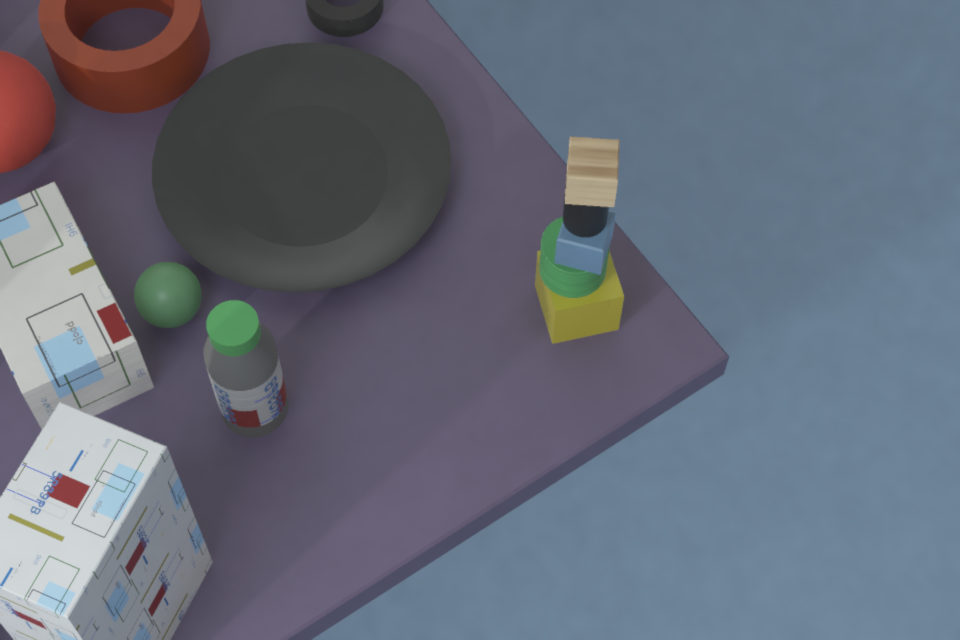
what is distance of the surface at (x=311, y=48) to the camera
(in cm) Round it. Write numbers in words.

one hundred sixteen centimetres

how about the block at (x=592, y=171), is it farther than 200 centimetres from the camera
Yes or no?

no

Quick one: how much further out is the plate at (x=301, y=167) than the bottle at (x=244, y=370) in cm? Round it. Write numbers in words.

seventeen centimetres

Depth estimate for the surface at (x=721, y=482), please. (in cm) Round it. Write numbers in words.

one hundred seventy-nine centimetres

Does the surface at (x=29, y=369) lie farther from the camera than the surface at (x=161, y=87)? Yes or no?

no

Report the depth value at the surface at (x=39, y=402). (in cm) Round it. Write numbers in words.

ninety-nine centimetres

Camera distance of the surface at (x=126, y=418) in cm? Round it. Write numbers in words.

one hundred four centimetres

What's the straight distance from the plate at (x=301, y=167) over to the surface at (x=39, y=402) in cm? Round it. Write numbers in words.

twenty-five centimetres

